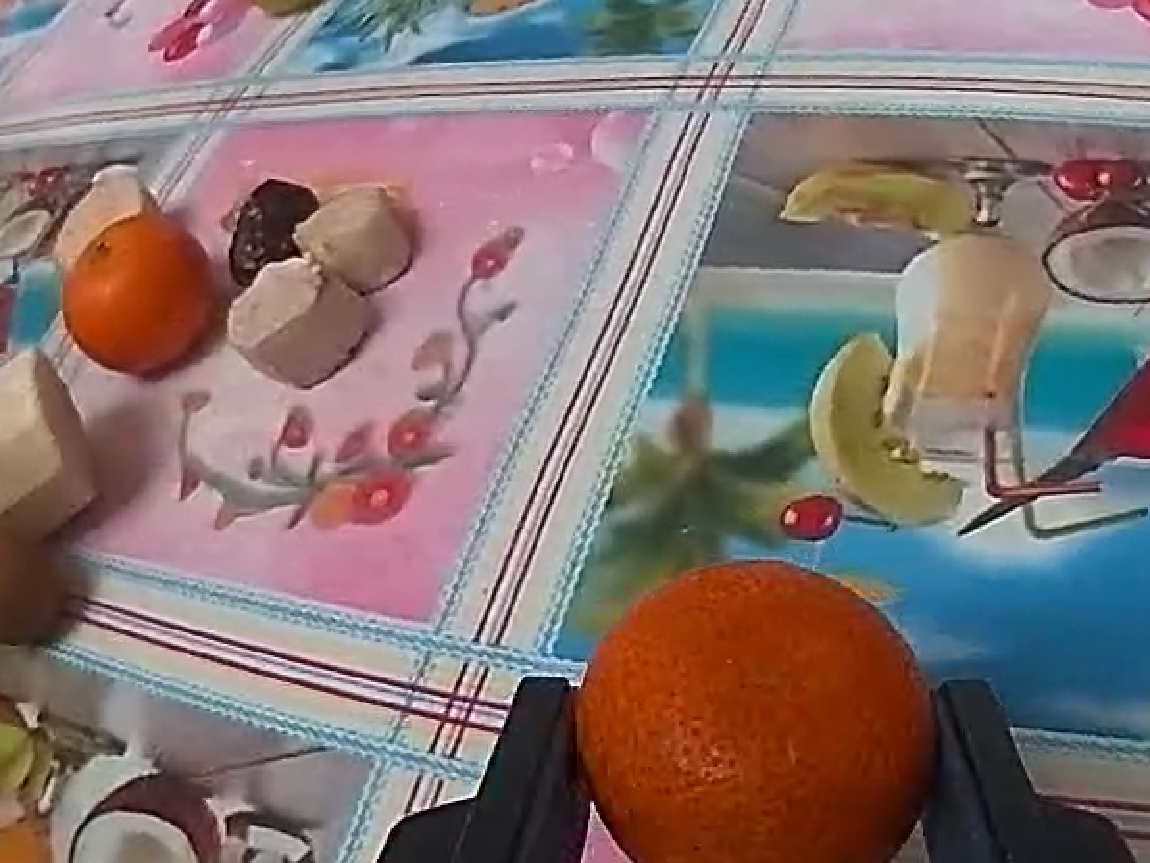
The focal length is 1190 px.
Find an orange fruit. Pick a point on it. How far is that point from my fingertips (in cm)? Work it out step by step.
Where the fingertips would meet: pixel (748, 731), depth ≈ 12.9 cm
Orange fruit: pixel (752, 714), depth ≈ 10.0 cm
Forward = object depth − fingertip depth = 10.0 − 12.9 = -2.9 cm
Right of the fingertips ≈ 0.0 cm
Down from the fingertips ≈ -1.0 cm
Straight-line distance = √(forward² + right² + down²) = √((-2.9)² + 0.0² + (-1.0)²) = 3.1 cm
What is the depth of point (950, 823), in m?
0.098
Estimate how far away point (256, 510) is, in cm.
20.9
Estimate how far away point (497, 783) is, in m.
0.093
